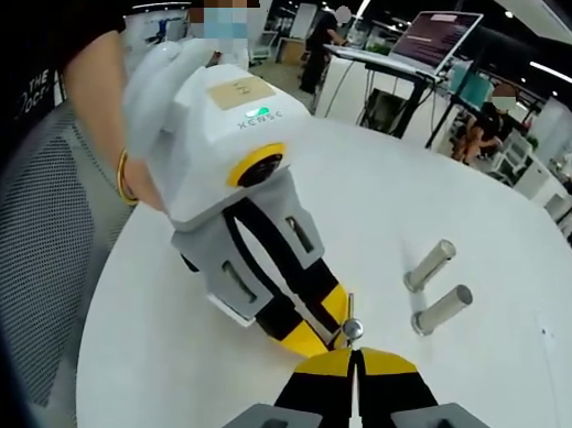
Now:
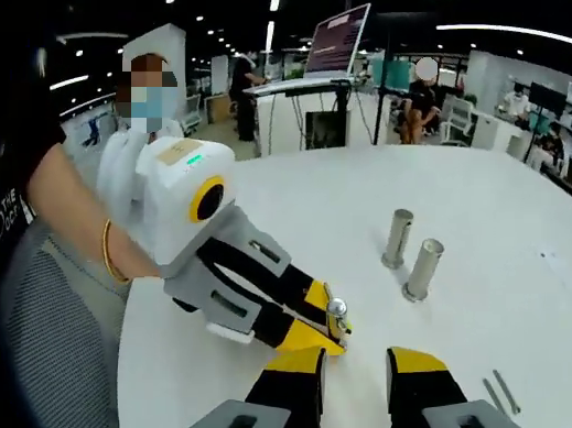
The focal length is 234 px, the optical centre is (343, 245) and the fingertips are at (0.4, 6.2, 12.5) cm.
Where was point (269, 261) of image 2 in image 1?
[300, 247]
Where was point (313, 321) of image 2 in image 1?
[322, 326]
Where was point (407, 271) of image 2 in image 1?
[424, 300]
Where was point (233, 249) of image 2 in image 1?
[265, 219]
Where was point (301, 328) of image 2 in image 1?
[306, 332]
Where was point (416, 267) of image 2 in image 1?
[437, 305]
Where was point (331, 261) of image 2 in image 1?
[357, 257]
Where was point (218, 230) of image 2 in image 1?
[257, 193]
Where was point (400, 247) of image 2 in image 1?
[429, 275]
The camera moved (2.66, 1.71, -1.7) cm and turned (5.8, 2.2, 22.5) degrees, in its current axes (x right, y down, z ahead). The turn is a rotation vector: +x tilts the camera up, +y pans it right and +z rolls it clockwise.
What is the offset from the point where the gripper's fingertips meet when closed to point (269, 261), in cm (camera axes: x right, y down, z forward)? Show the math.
In image 1: (300, 247)
Lens distortion: too large to triangulate
Depth by eye ≈ 15.9 cm
Right of the camera ≈ -5.3 cm
Down from the camera ≈ 1.1 cm
From the fingertips = (right, down, depth) − fingertips = (-5.3, 1.1, 15.9) − (0.4, 6.2, 12.5) = (-5.7, -5.1, 3.4) cm
Between the fingers? no
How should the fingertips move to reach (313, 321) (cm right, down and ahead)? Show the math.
In image 1: (322, 326)
Lens distortion: small
With the camera's turn undone = (322, 326) rotated by (-5.8, -2.2, -22.5) degrees = (351, 357)
Parallax in x = 351 − 313 = 38 px
Pixels from centre = 351 − 343 = 8 px
Depth = (focal length × move right − pixels from centre × move ahead) / parallax = (234 × 2.66 − 8 × (-1.7)) / 38 = (622.44 − (-13.6)) / 38 = 636.04 / 38 = 16.7 cm
Right of the camera ≈ -2.3 cm
Down from the camera ≈ 5.7 cm
From the fingertips = (right, down, depth) − fingertips = (-2.3, 5.7, 16.7) − (0.4, 6.2, 12.5) = (-2.7, -0.5, 4.2) cm
Between the fingers? no
